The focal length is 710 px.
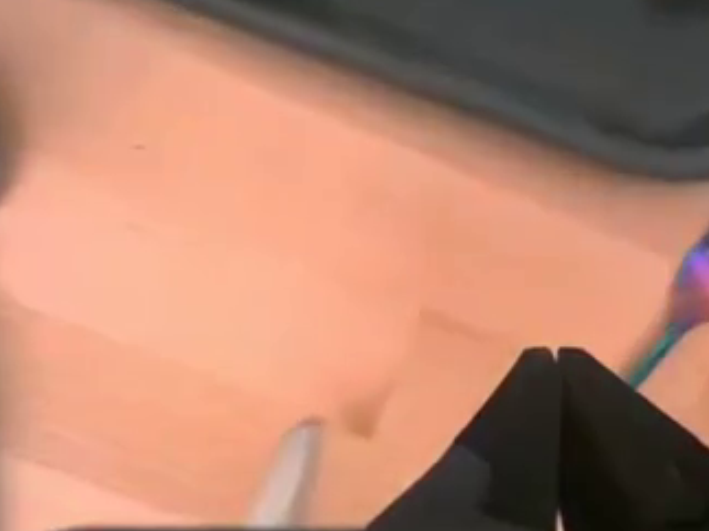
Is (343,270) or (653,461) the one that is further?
(343,270)

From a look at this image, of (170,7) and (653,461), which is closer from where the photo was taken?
(653,461)

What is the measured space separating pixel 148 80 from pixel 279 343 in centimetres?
9.3

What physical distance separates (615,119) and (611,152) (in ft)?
0.04

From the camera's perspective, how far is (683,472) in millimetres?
65

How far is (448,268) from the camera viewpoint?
0.23 meters

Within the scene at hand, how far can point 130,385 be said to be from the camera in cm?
24.6

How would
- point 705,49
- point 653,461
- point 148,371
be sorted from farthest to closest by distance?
point 148,371 > point 705,49 > point 653,461

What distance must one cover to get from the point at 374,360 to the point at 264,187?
6.7 centimetres

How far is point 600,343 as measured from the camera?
0.738 feet

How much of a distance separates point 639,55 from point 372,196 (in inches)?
3.88

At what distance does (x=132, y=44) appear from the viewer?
237 mm

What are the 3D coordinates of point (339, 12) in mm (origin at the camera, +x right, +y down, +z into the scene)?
(-4, -81, 227)

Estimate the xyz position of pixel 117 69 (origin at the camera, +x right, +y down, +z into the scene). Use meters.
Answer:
(-0.073, -0.062, 0.238)

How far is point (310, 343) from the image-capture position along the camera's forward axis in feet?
0.78

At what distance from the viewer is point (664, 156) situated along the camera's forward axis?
0.21 meters

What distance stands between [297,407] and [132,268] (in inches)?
2.72

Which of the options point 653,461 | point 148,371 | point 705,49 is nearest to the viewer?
point 653,461

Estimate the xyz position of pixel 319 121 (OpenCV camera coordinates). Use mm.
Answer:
(-10, -46, 231)

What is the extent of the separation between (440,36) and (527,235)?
70mm

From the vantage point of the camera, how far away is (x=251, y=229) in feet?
0.78

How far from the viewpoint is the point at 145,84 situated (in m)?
0.24
